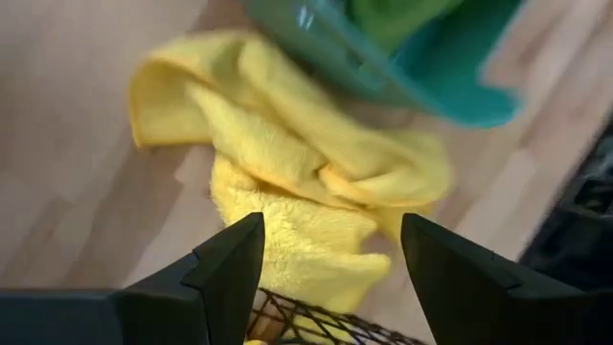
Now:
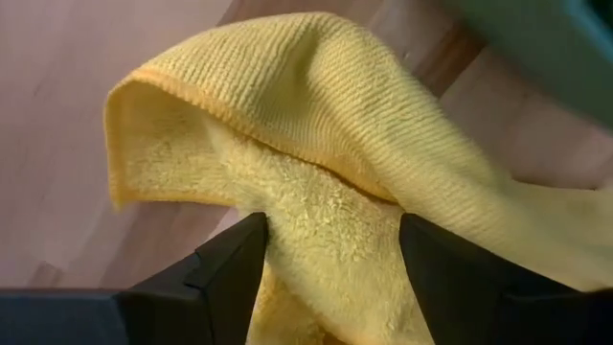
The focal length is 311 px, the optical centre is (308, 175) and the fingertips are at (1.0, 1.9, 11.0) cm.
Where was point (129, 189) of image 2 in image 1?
[144, 134]
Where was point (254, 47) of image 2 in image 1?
[213, 47]
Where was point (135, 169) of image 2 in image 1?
[147, 121]
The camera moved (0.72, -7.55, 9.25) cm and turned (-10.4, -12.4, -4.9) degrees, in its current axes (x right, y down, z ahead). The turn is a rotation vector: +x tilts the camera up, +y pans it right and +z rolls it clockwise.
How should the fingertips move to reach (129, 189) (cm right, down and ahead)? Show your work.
In image 1: (144, 134)
Lens distortion: small
Corrected for the turn = (144, 134) rotated by (10.4, 12.4, 4.9) degrees = (224, 70)
Shift in y = 70 - 189 = -119 px
Pixels from centre = 70 - 175 = -105 px
Depth = (focal length * move down - pixels from centre * move ahead) / shift = (311 * (-7.55) - (-105) * 9.25) / (-119) = (-2348.05 - (-971.25)) / (-119) = -1376.8 / (-119) = 11.6 cm
Right of the camera = (x - centre x) * depth / focal length = (129 - 308) * 11.6 / 311 = -6.7 cm
Down from the camera = (y - centre y) * depth / focal length = (189 - 175) * 11.6 / 311 = 0.5 cm
Offset = (right, down, depth) - fingertips = (-6.7, 0.5, 11.6) - (1.0, 1.9, 11.0) = (-7.7, -1.4, 0.6) cm
Would the fingertips close on that exact spot? no
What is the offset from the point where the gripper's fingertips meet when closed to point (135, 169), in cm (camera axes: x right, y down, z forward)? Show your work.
In image 1: (147, 121)
Lens distortion: small
Corrected for the turn = (147, 121) rotated by (10.4, 12.4, 4.9) degrees = (226, 57)
Shift in y = 57 - 169 = -112 px
Pixels from centre = 57 - 175 = -118 px
Depth = (focal length * move down - pixels from centre * move ahead) / shift = (311 * (-7.55) - (-118) * 9.25) / (-112) = (-2348.05 - (-1091.5)) / (-112) = -1256.55 / (-112) = 11.2 cm
Right of the camera = (x - centre x) * depth / focal length = (135 - 308) * 11.2 / 311 = -6.2 cm
Down from the camera = (y - centre y) * depth / focal length = (169 - 175) * 11.2 / 311 = -0.2 cm
Offset = (right, down, depth) - fingertips = (-6.2, -0.2, 11.2) - (1.0, 1.9, 11.0) = (-7.2, -2.1, 0.2) cm
Would the fingertips close on that exact spot? no
